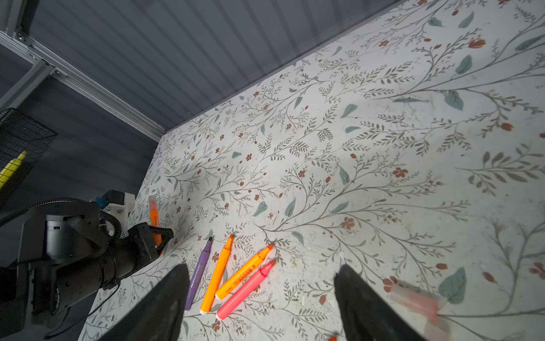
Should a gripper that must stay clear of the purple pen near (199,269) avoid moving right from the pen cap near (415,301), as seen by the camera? no
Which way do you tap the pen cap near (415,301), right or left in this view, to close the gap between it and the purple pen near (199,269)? left
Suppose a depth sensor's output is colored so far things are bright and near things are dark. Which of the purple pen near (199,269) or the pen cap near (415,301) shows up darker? the pen cap
